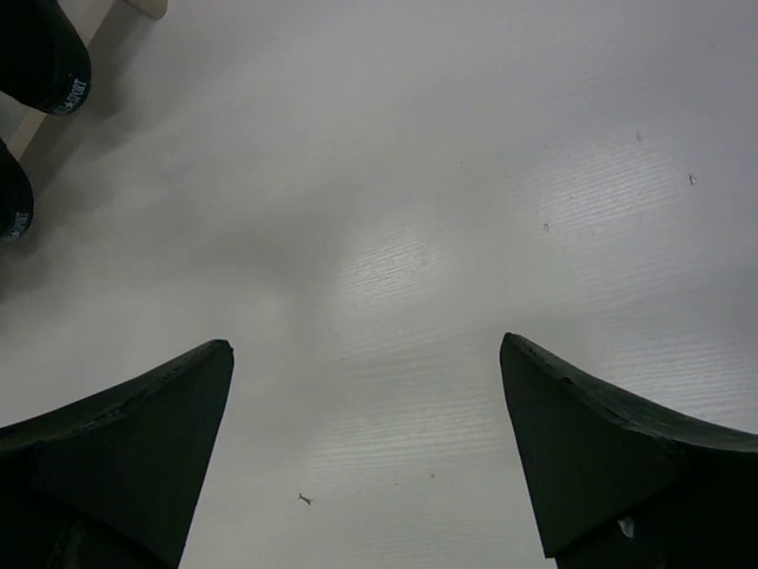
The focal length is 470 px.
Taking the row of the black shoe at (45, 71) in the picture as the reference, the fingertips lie below it.
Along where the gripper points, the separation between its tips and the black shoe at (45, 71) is 25.9 cm.
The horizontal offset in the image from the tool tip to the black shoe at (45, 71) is 23.9 cm left.
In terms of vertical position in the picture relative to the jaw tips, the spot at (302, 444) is further down.
